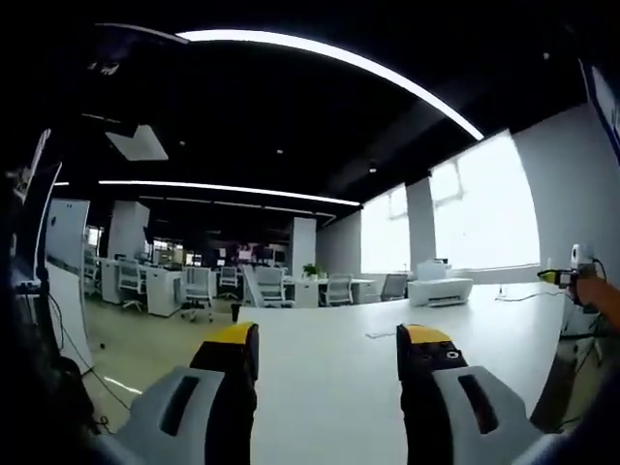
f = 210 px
3D distance between the point at (302, 405) and the point at (430, 123) ... 2.94m
the point at (479, 163) camera distance ... 2.20m
the point at (430, 123) compared to the point at (302, 405), nearer ... the point at (302, 405)
the point at (479, 163) distance from the point at (276, 291) ... 3.65m
distance camera to the point at (435, 105) ... 1.55m
